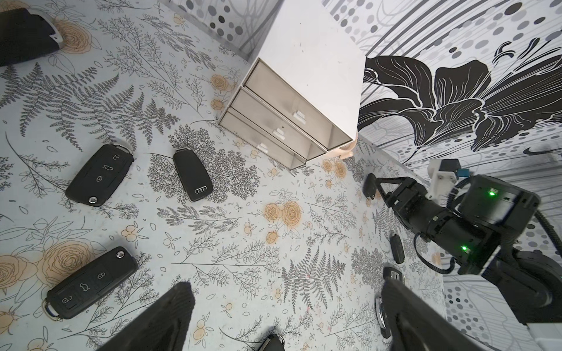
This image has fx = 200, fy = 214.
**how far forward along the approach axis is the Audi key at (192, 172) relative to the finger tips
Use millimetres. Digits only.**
173

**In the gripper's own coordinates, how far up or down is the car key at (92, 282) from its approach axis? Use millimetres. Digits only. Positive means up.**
-84

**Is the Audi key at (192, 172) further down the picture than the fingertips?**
no

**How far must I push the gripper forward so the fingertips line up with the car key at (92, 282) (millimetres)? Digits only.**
65

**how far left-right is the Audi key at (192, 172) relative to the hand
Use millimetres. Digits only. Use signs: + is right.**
-122

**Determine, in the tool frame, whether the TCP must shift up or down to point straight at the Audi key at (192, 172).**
down

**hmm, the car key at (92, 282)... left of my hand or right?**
left

